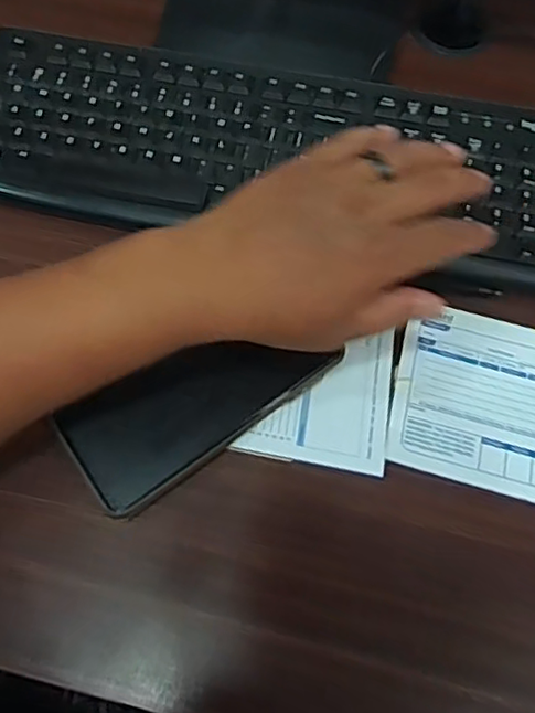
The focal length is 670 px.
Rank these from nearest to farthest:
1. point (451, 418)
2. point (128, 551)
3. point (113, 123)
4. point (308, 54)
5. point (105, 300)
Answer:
1. point (105, 300)
2. point (128, 551)
3. point (451, 418)
4. point (113, 123)
5. point (308, 54)

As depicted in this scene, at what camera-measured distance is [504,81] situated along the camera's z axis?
52.4 centimetres

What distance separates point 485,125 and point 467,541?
0.933ft

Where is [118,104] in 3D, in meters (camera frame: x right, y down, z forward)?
(-0.107, -0.181, 0.460)

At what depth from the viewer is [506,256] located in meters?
0.440

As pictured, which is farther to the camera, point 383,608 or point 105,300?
point 383,608

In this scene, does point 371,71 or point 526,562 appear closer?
point 526,562

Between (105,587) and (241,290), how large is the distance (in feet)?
0.589

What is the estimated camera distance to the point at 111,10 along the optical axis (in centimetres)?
54.7

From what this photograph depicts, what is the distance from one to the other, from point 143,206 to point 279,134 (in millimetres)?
109

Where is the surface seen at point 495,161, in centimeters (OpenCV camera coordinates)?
(15.8, -13.5, 46.1)

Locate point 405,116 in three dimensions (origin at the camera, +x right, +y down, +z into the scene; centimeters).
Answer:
(10.0, -17.4, 47.4)

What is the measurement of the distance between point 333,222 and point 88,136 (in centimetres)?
22.7

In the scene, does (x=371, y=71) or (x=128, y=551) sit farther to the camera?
(x=371, y=71)

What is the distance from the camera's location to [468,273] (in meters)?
0.441

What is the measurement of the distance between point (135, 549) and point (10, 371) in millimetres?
134

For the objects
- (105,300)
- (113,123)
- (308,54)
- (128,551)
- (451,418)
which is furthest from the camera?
(308,54)

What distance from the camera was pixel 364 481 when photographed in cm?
39.3

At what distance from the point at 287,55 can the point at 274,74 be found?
0.110ft

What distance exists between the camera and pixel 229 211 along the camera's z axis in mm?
316

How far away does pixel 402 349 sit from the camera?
425 millimetres

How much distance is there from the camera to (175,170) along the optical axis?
1.459ft

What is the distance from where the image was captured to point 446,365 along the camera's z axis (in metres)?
0.424
